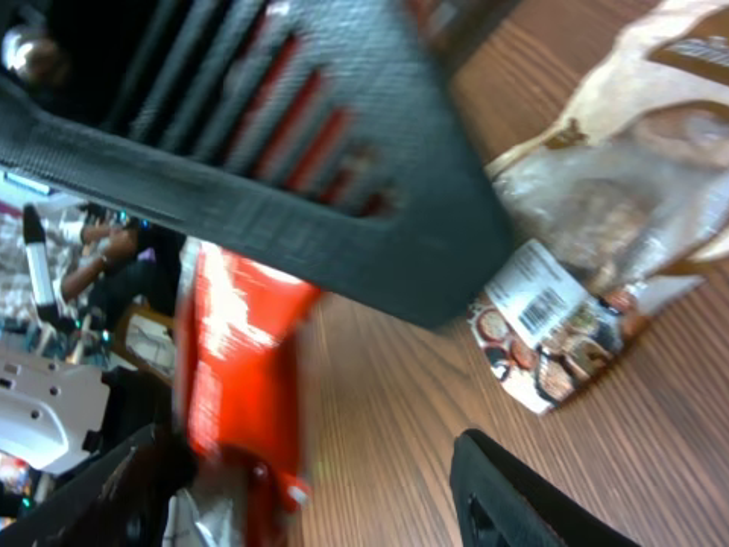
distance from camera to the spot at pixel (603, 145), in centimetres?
27.3

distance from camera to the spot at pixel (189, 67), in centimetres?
6.0

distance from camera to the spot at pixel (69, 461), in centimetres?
29.9

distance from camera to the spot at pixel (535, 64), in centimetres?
37.3

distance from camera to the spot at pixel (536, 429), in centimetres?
26.5

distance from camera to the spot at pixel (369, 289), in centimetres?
6.2

